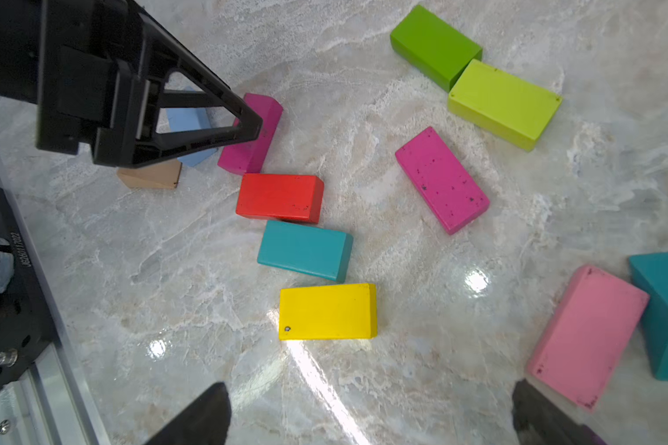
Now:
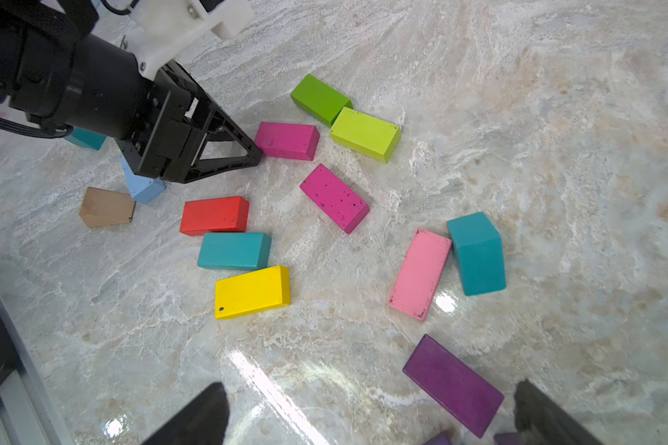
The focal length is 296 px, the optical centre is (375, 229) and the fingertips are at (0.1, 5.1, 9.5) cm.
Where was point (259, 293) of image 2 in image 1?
[340, 318]
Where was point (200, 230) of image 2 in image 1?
[261, 215]
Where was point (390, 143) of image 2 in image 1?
[547, 122]
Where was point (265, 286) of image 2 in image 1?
[347, 310]
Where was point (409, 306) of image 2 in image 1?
[570, 386]
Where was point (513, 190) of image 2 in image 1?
out of view
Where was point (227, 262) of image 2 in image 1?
[296, 265]
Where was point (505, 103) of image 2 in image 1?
out of view
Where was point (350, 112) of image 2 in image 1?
[483, 68]
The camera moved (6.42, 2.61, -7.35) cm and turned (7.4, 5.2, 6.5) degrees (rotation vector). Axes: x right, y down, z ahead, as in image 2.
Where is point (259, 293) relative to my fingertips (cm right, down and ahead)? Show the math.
In image 1: (340, 318)
Lens distortion: small
Corrected for the turn = (340, 318) rotated by (-7.4, -5.2, -6.5) degrees = (323, 368)
Disparity in y = 368 - 293 = 75 px
Pixels from centre = 368 - 229 = 139 px
Depth = (focal length * move down - pixels from centre * move ahead) / disparity = (296 * 2.61 - 139 * (-7.35)) / 75 = (772.56 - (-1021.65)) / 75 = 1794.21 / 75 = 23.9 cm
Right of the camera: about -9.3 cm
Down from the camera: about 4.8 cm
From the fingertips = (right, down, depth) - fingertips = (-9.3, 4.8, 23.9) - (0.1, 5.1, 9.5) = (-9.4, -0.3, 14.4) cm
Would closing now pinch that exact spot? no
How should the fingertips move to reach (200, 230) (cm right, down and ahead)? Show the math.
In image 1: (261, 215)
Lens distortion: small
Corrected for the turn = (261, 215) rotated by (-7.4, -5.2, -6.5) degrees = (230, 269)
Disparity in y = 269 - 230 = 39 px
Pixels from centre = 269 - 229 = 40 px
Depth = (focal length * move down - pixels from centre * move ahead) / disparity = (296 * 2.61 - 40 * (-7.35)) / 39 = (772.56 - (-294)) / 39 = 1066.56 / 39 = 27.3 cm
Right of the camera = (x - centre x) * depth / focal length = (200 - 375) * 27.3 / 296 = -16.1 cm
Down from the camera = (y - centre y) * depth / focal length = (230 - 229) * 27.3 / 296 = 0.1 cm
From the fingertips = (right, down, depth) - fingertips = (-16.1, 0.1, 27.3) - (0.1, 5.1, 9.5) = (-16.2, -5.0, 17.8) cm
Would closing now pinch that exact spot? no
